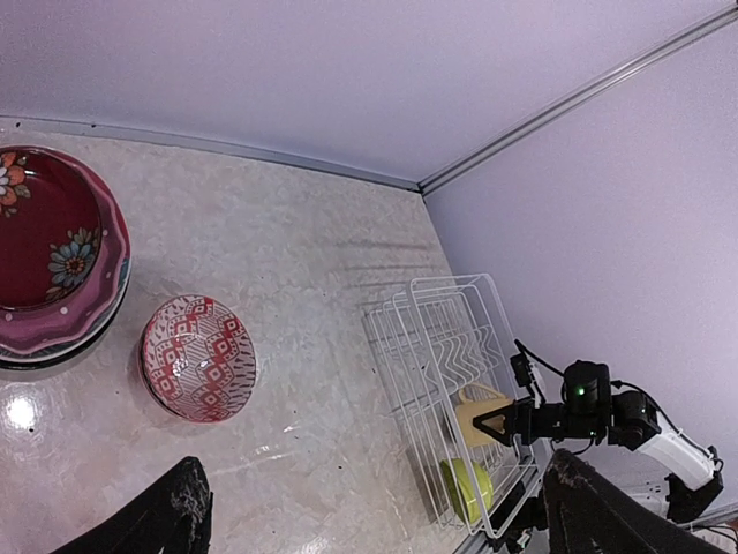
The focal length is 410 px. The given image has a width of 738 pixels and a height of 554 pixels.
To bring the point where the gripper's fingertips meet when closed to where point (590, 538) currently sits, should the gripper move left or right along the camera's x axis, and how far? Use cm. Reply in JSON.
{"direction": "right", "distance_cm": 5.0}

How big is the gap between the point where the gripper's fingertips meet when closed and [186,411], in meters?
0.296

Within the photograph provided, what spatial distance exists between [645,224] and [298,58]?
73.8 centimetres

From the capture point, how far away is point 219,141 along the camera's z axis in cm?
57.2

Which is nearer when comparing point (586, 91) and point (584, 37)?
point (584, 37)

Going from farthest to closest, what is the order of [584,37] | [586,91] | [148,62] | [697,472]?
[586,91], [584,37], [697,472], [148,62]

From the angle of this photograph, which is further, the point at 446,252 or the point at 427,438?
the point at 446,252

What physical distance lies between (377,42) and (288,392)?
47.2 cm

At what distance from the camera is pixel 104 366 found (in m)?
0.328

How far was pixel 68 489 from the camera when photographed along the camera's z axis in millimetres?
253

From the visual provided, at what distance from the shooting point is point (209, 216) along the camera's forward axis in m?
0.493

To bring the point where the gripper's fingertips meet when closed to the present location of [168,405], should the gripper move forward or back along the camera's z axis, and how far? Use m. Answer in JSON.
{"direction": "forward", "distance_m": 0.209}

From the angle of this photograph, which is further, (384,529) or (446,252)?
(446,252)

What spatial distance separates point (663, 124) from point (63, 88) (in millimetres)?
1043

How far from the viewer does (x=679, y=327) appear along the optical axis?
26.61 inches

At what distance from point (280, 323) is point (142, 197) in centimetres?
23.6

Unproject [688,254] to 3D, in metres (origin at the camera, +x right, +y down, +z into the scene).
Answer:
(0.657, -0.048, 0.661)

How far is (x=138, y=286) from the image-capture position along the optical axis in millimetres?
388

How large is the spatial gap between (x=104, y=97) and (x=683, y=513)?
41.53 inches

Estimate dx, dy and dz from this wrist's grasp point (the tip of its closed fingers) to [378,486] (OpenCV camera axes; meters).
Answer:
(0.010, 0.241, 0.426)

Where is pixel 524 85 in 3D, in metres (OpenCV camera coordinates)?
(0.302, -0.377, 0.702)

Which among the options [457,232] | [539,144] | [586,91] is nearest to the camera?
[586,91]

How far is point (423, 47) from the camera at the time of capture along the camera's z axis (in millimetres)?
523

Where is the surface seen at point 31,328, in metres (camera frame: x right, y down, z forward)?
(-0.273, 0.041, 0.247)

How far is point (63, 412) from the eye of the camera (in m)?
0.281

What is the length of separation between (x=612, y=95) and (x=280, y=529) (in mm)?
1005

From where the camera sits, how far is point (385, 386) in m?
0.614
